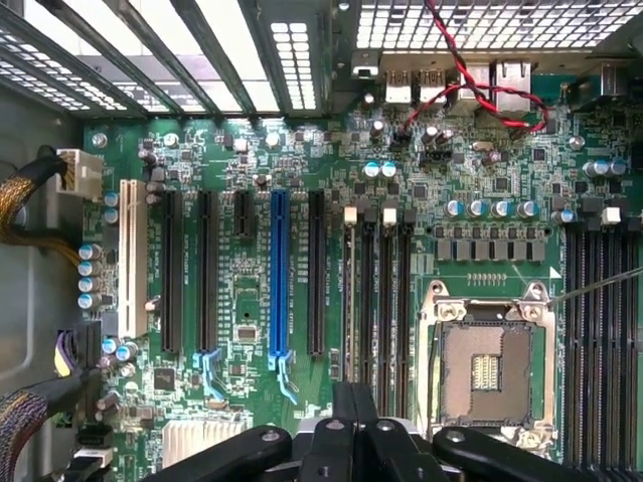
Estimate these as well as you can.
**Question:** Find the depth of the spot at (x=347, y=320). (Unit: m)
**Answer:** 0.223m or so.

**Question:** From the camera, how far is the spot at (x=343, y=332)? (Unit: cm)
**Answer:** 22.3cm, roughly.

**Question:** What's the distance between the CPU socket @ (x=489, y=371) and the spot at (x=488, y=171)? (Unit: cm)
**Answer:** Estimated: 11.3cm.

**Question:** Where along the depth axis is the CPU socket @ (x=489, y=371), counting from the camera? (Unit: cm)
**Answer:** That's 22.0cm.

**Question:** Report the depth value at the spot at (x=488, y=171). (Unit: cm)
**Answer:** Approximately 22.3cm.

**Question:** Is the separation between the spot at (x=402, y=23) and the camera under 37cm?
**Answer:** Yes

